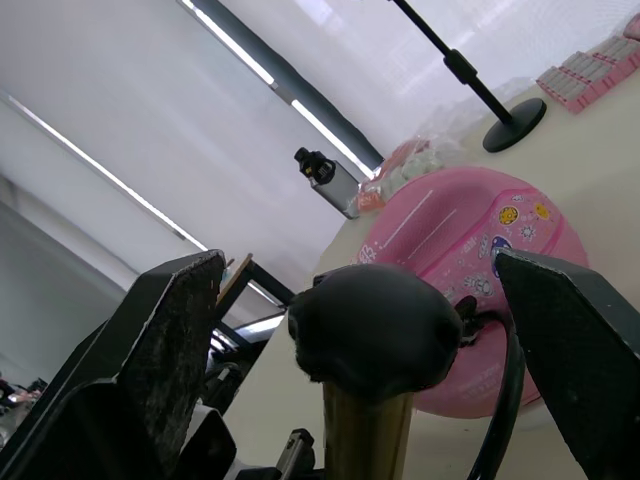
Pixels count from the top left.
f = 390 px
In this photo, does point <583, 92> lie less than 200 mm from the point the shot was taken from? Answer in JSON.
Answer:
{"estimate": false}
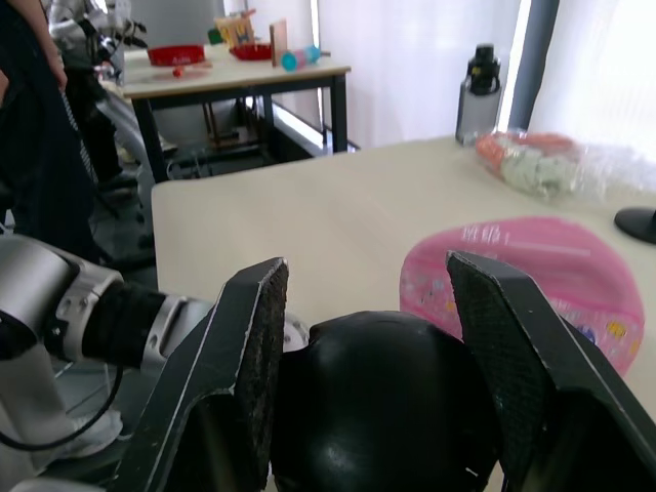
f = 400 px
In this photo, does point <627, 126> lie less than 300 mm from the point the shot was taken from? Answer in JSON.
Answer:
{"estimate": false}
